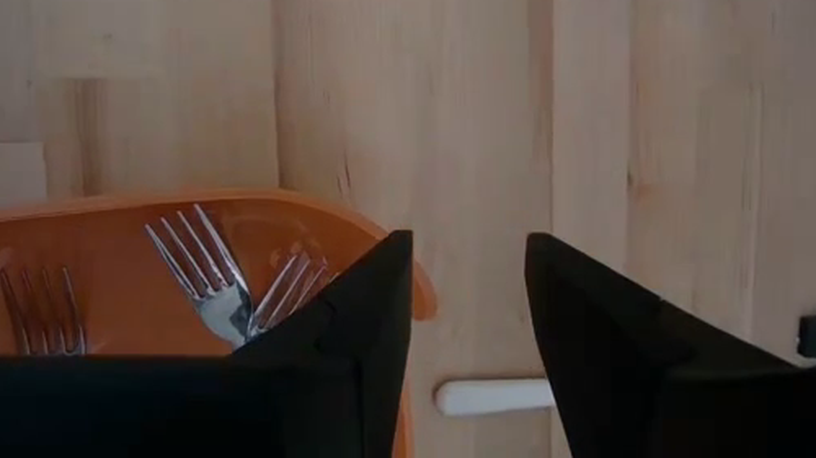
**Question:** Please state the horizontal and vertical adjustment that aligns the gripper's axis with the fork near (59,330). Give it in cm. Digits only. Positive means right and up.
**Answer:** (-16.5, -8.1)

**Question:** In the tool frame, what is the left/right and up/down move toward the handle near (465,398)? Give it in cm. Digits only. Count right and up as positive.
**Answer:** (0.7, -14.8)

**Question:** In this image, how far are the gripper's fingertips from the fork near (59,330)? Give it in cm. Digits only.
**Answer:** 20.2

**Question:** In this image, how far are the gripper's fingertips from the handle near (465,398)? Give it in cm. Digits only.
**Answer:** 19.1

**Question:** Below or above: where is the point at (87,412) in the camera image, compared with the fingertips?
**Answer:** below

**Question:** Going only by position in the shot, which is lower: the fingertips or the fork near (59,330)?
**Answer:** the fork near (59,330)

